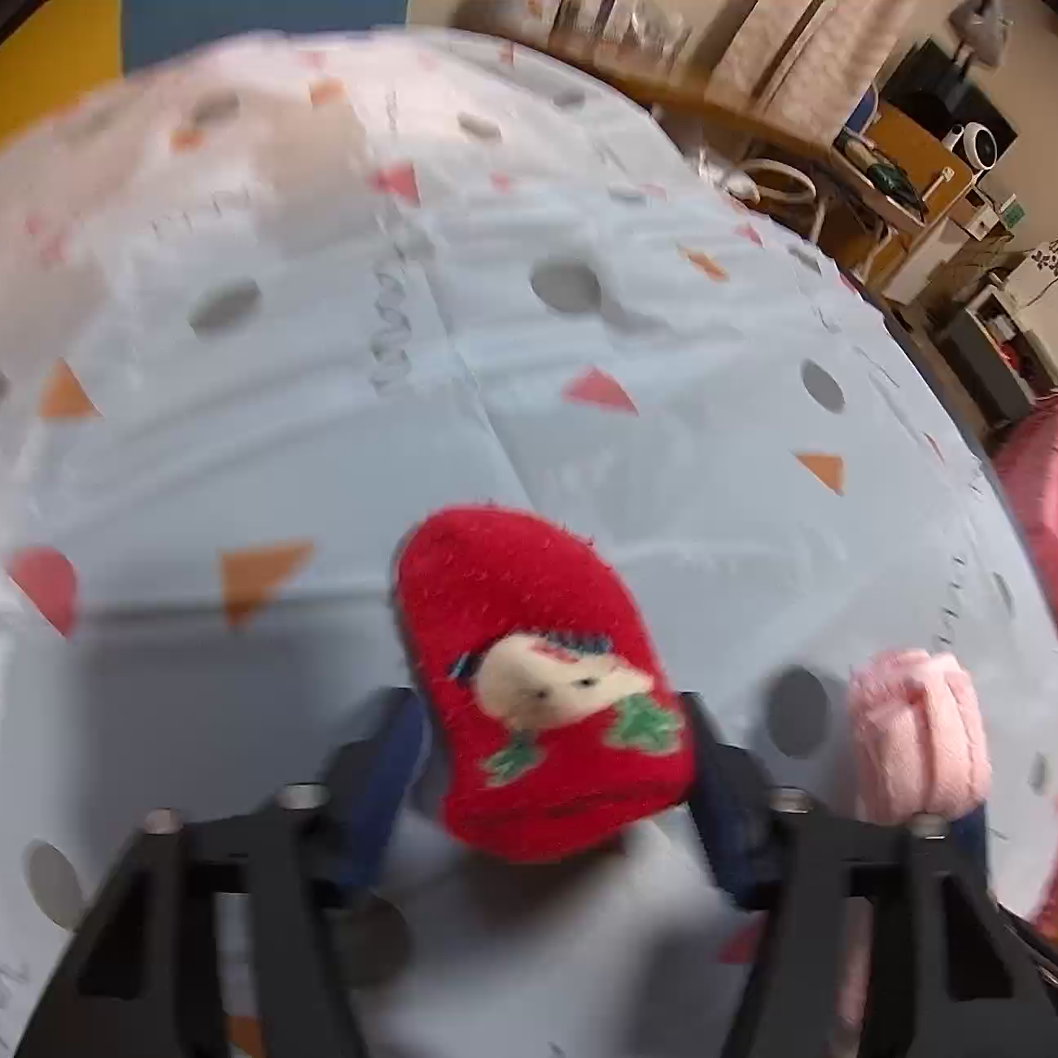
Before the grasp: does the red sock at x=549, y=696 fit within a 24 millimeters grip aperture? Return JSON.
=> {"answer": false}
